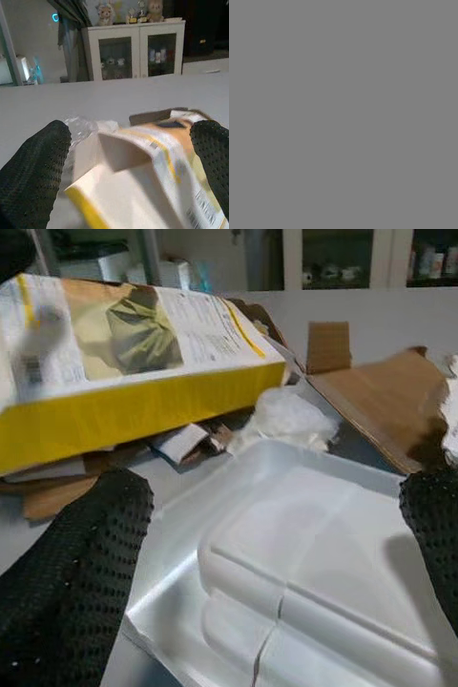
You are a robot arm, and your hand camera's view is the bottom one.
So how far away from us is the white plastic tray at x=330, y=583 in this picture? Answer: About 105 mm.
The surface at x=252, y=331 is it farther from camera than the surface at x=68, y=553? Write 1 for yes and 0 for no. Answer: 1
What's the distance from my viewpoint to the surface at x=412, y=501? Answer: About 94 mm.
